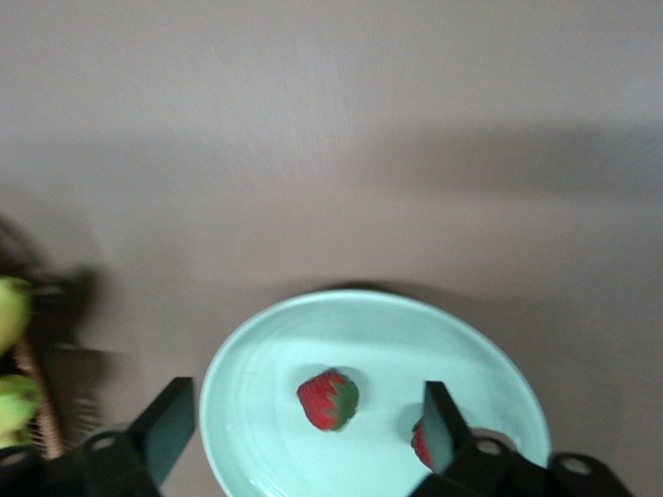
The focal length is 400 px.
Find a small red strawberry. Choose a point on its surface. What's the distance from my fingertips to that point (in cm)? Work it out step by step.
Where the fingertips would meet: at (309, 404), depth ≈ 16.4 cm
Small red strawberry: at (327, 398), depth ≈ 23.1 cm
Forward = object depth - fingertip depth = 23.1 - 16.4 = 6.7 cm
Right of the fingertips ≈ 0.6 cm
Down from the fingertips ≈ 2.1 cm
Straight-line distance = √(forward² + right² + down²) = √(6.7² + 0.6² + 2.1²) = 7.0 cm
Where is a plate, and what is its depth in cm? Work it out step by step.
Position in the image: (392, 342)
Edges: (201, 393), (532, 393)
Apparent size = 532 - 201 = 331 px
True size ≈ 18.3 cm
Distance from the camera = focal length × true size / apparent size = 400 × 18.3 / 331 = 22.1 cm
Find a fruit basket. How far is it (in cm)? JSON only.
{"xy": [22, 263], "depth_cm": 27.0}
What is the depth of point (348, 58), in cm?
19.7
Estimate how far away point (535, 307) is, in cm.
21.3
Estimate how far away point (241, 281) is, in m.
0.243
